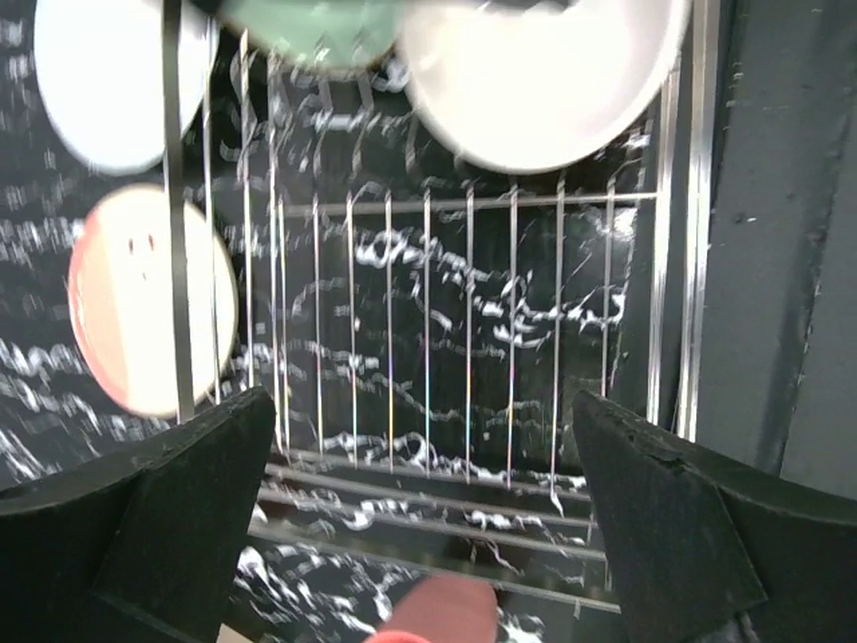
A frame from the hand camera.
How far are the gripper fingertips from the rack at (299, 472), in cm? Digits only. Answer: 33.8
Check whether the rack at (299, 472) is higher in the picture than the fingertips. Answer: no
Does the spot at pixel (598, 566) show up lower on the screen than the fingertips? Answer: yes
